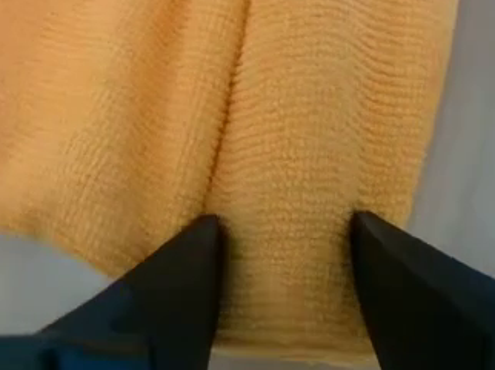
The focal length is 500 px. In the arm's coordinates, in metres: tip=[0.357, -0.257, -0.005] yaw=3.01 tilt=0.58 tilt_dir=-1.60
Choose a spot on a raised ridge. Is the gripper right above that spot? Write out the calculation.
Raised ridge: at (291, 215)
Where the gripper would land: (280, 237)
Gap right in the image ≈ 0.002 m
Gap up in the image ≈ 0.005 m
Image right, in the arm's axes = (cos(yaw), sin(yaw)) = (cos(3.01), sin(3.01)) = (-0.991, 0.131)
Image up, in the arm's axes = (-sin(yaw), cos(yaw)) = (-0.131, -0.991)
Move = gap right × image right + gap up × image up = 0.002 × (-0.991, 0.131) + 0.005 × (-0.131, -0.991) = (-0.003, -0.005) m
New position = tip + move = (0.357, -0.257) + (-0.003, -0.005) = (0.354, -0.262) m
Length of the move = √((-0.003)² + (-0.005)²) = 0.006 m
Lined up (within 0.02 m)? 0.006 < 0.02, so yes
